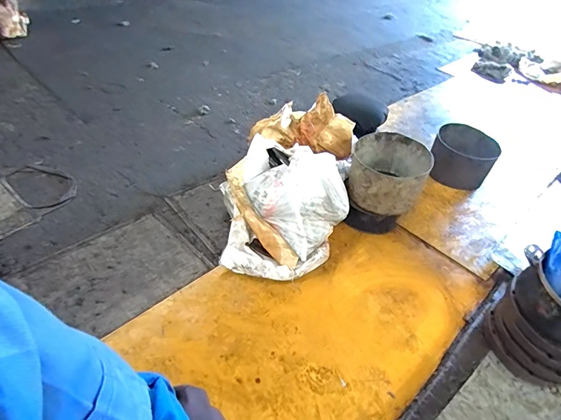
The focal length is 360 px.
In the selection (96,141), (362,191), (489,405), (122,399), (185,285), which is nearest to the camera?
(122,399)

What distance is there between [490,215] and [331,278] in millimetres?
831

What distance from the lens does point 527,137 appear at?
2.110 metres

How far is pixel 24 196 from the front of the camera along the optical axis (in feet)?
4.234

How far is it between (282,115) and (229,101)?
88.1 cm

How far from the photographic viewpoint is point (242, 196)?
1268 millimetres

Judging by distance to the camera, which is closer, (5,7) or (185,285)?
(185,285)

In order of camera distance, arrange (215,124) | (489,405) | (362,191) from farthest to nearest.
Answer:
1. (215,124)
2. (362,191)
3. (489,405)

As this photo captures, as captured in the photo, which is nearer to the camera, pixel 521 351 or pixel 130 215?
pixel 521 351

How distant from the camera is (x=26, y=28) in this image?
2.139 metres

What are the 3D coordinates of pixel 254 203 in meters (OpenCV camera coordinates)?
(-0.090, -0.022, 1.220)

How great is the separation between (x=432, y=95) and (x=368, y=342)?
1.974 m

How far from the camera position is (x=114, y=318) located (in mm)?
1032

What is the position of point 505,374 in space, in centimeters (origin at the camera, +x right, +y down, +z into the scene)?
(63.6, 46.7, 100.7)

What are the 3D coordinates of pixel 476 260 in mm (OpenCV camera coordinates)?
(742, 193, 1344)

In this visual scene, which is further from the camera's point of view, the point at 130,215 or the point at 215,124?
the point at 215,124

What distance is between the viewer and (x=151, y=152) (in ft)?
5.384

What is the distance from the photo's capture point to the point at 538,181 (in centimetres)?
174.4

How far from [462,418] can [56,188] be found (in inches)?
59.62

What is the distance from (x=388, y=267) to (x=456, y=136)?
32.58 inches

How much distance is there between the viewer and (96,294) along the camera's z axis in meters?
1.084

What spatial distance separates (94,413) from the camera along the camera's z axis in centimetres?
22.8

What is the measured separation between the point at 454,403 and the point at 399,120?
157.5 centimetres
